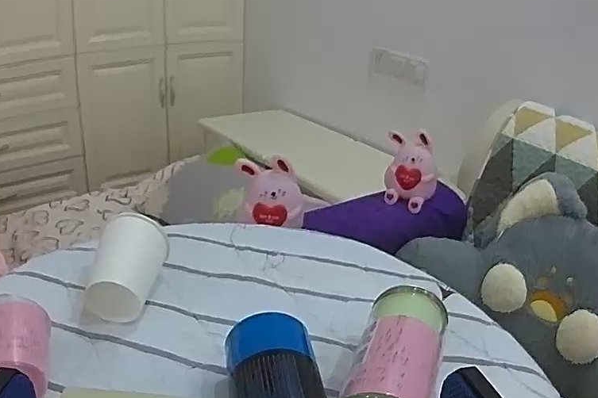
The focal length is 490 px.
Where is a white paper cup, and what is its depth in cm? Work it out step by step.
Location: (133, 247)
Edge pixels: (102, 318), (147, 217)
Apparent span = sqrt((147 - 102)^2 + (318 - 217)^2) = 111 px
Physical span ≈ 10.4 cm
Depth = focal length * physical span / apparent span = 490 * 10.4 / 111 = 45.9 cm
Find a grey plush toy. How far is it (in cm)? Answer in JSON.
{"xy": [573, 290], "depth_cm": 68.6}
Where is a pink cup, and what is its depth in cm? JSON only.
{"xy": [9, 326], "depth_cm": 33.7}
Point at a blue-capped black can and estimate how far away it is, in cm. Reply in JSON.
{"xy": [278, 390], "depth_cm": 28.7}
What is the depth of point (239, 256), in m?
0.531
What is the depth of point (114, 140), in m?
2.053
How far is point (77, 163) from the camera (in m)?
2.007
